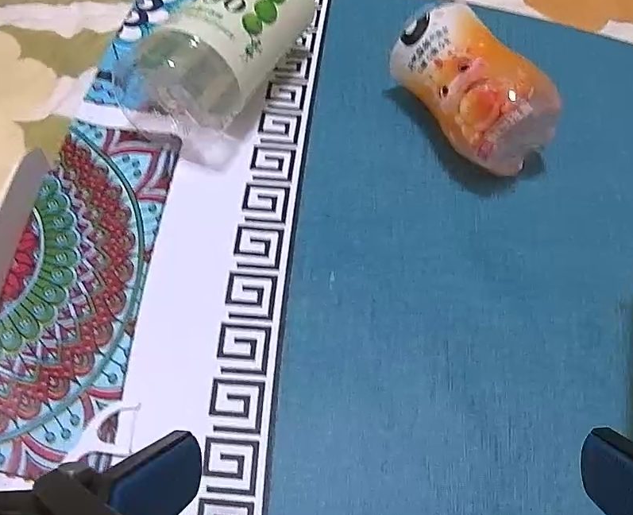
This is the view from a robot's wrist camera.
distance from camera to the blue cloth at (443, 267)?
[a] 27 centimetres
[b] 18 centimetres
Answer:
[a]
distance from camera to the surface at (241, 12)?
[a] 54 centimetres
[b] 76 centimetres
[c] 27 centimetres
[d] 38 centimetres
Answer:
[c]
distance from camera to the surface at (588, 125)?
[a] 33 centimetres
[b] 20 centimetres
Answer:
[a]
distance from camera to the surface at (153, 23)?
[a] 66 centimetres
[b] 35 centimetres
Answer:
[b]
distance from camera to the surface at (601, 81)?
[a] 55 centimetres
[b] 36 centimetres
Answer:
[b]
